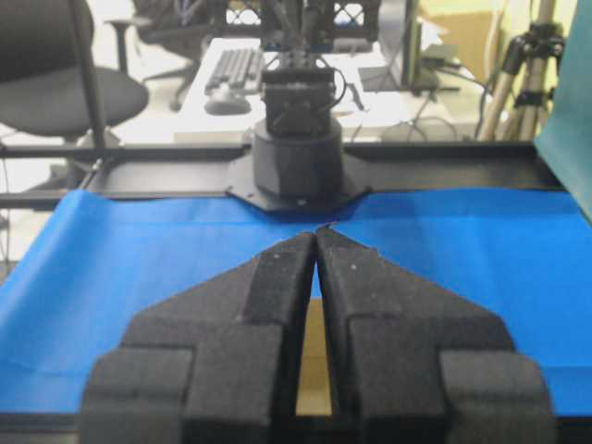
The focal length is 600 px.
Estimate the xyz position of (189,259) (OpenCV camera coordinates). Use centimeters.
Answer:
(-9.7, 2.7, 56.8)

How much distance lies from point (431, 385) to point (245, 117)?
1.141m

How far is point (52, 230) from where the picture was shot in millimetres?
596

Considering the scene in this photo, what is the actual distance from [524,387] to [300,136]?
54.2 cm

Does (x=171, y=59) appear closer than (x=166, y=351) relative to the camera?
No

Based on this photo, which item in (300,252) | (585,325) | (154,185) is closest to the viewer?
(300,252)

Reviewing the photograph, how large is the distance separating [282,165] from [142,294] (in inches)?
7.68

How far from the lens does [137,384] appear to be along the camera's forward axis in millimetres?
79

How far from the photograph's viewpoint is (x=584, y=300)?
0.484m

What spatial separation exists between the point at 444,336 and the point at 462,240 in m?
0.496

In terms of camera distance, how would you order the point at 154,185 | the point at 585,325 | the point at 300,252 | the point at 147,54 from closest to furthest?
the point at 300,252, the point at 585,325, the point at 154,185, the point at 147,54

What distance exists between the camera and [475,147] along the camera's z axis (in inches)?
29.02

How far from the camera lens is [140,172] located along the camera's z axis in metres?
0.734

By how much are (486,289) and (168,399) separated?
1.490 ft

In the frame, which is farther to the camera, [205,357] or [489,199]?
[489,199]

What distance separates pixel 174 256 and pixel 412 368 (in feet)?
1.676

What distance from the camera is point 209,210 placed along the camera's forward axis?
0.643 meters

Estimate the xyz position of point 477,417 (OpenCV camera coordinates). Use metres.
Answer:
(0.024, 0.024, 0.078)

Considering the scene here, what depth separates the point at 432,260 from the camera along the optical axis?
53.2 centimetres

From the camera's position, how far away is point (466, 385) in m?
0.078

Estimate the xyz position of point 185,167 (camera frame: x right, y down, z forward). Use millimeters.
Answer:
(-132, -77, 742)

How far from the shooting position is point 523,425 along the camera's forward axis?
0.253 feet

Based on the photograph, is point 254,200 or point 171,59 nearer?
point 254,200
